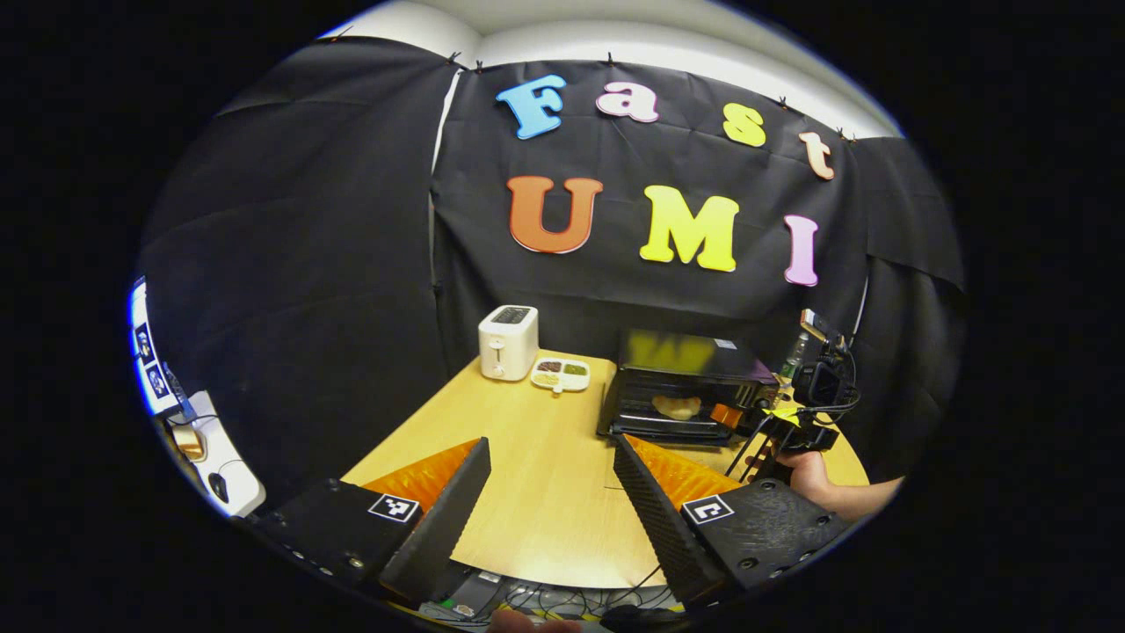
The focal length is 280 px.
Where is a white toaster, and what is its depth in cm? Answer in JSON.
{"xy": [508, 341], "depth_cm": 67.0}
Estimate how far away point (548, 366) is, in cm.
80.3
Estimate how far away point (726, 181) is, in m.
0.778
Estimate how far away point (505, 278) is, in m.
0.955
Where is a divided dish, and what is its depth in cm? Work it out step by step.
Location: (562, 374)
Edges: (530, 373), (590, 379)
Size in pixels = sqrt((590 - 530)**2 + (379 - 373)**2) = 60 px
True size ~ 16.5 cm
Distance from the camera = focal length * true size / size in pixels = 280 * 16.5 / 60 = 77.0 cm
